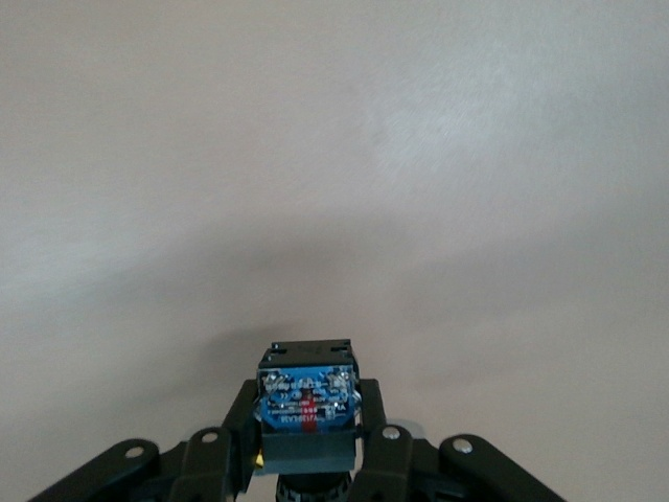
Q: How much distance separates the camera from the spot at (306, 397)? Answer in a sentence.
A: It's about 0.127 meters away.
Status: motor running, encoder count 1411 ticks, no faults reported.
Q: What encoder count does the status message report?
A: 1411 ticks
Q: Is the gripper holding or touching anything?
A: No object can be seen in the gripper.
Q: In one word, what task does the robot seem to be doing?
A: Unclear
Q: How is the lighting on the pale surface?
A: The lighting is soft and uneven, with a brighter patch toward the upper right and faint shadows near the gripper.
